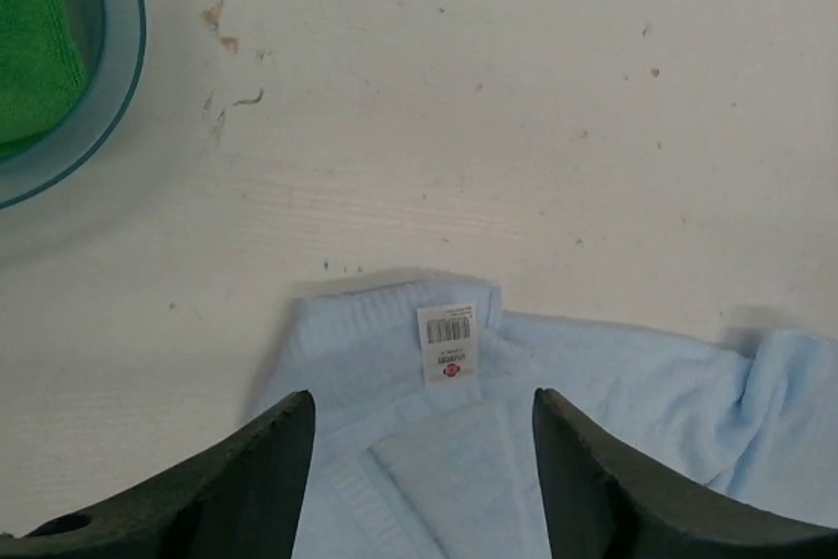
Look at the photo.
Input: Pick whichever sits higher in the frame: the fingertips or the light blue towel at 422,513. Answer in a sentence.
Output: The fingertips are higher in the frame.
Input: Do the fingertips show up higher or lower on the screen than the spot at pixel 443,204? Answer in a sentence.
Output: The fingertips are lower in the image.
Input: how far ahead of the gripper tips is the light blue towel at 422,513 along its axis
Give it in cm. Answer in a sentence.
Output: The approach depth from the fingertips to the light blue towel at 422,513 is about 5.4 cm.
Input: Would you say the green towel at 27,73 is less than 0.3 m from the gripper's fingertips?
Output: Yes.
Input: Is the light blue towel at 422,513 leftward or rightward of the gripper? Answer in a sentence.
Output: To bring the tool in line with the light blue towel at 422,513, nudge it left.
